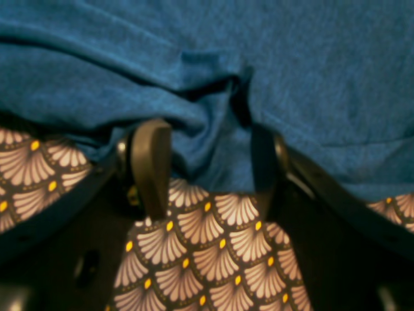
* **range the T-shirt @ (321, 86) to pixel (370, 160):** 7 cm
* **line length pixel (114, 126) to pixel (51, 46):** 6 cm
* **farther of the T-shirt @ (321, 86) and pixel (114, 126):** the T-shirt @ (321, 86)
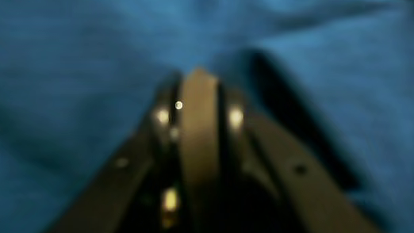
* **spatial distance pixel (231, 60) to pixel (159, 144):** 5 cm
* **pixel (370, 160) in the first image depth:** 18 cm
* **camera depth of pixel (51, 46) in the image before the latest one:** 14 cm
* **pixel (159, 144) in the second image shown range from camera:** 9 cm
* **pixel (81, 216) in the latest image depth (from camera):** 7 cm
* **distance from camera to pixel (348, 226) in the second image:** 7 cm
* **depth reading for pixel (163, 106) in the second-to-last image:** 14 cm
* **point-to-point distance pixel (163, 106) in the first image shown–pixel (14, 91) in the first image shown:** 8 cm
